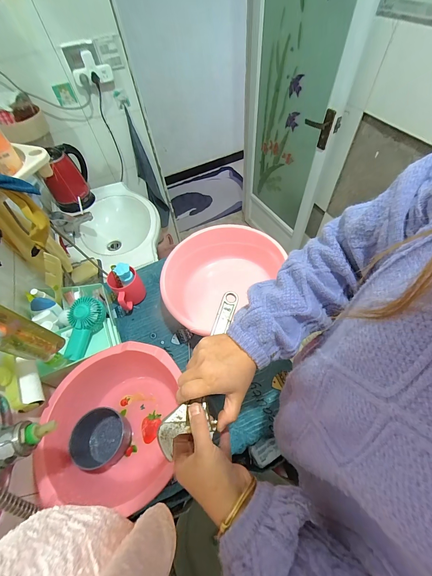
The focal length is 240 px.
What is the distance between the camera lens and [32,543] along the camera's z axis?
16.4cm

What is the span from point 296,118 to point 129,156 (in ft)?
2.683

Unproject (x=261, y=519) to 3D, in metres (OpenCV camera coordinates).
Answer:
(0.041, 0.213, 0.219)

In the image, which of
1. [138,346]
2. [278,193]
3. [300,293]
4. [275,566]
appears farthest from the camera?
[278,193]

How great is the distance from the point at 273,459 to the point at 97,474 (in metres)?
0.387

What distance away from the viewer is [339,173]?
1144 mm

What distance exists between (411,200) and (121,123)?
124.6cm

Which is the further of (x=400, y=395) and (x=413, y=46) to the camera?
(x=413, y=46)

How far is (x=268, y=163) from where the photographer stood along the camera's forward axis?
1.453 meters

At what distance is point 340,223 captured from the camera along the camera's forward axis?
0.339 m

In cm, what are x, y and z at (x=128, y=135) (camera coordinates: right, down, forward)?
(-41.2, -71.9, 112.4)

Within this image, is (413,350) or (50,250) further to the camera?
(50,250)

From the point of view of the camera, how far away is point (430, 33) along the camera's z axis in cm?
71.7

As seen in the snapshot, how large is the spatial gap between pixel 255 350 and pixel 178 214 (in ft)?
6.681

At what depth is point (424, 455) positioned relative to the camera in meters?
0.141

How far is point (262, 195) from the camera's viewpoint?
1.609m

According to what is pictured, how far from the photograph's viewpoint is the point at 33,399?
42.7 centimetres

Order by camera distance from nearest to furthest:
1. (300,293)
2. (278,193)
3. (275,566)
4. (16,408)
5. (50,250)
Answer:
1. (275,566)
2. (300,293)
3. (16,408)
4. (50,250)
5. (278,193)

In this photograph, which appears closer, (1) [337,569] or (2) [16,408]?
(1) [337,569]

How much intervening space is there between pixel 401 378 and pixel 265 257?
0.560 m

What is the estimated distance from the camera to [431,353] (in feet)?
0.513

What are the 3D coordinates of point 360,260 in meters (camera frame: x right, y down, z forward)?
(0.172, -0.033, 0.285)

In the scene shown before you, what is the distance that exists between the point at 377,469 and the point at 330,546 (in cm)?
12.8
